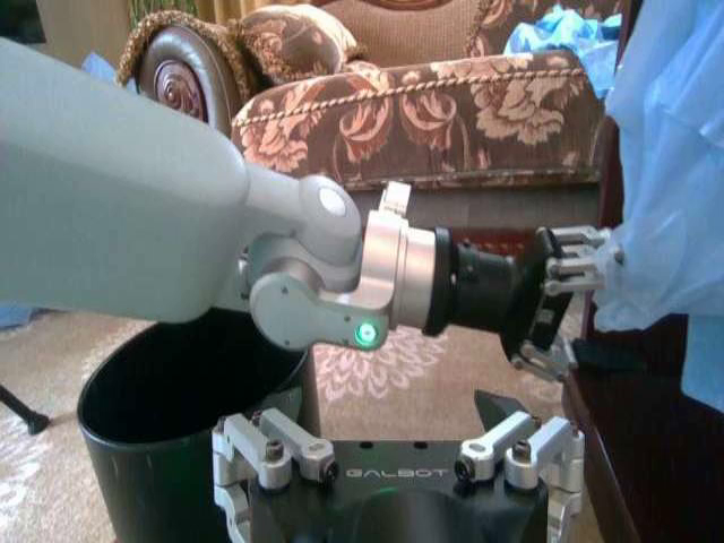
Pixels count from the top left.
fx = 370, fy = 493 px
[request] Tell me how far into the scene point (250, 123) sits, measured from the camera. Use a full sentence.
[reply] The estimated depth of point (250, 123) from the camera is 96.6 centimeters.
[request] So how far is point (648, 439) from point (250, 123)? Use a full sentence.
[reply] Between point (648, 439) and point (250, 123), the distance is 95.8 centimeters.
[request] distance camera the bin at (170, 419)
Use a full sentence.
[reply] Relative to the camera, the bin at (170, 419) sits at a depth of 44.1 centimeters.
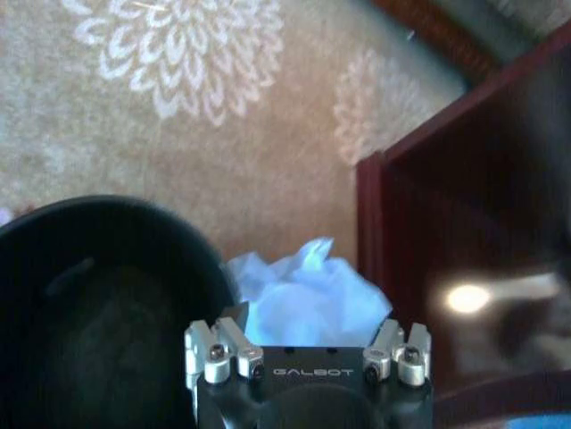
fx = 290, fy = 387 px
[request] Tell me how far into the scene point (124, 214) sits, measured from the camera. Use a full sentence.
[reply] The estimated depth of point (124, 214) from the camera is 24.8 centimeters.
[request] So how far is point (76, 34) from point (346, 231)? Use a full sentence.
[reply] Between point (76, 34) and point (346, 231), the distance is 57.9 centimeters.
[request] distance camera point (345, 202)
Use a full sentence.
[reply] Relative to the camera, point (345, 202) sits at a depth of 68.8 centimeters.
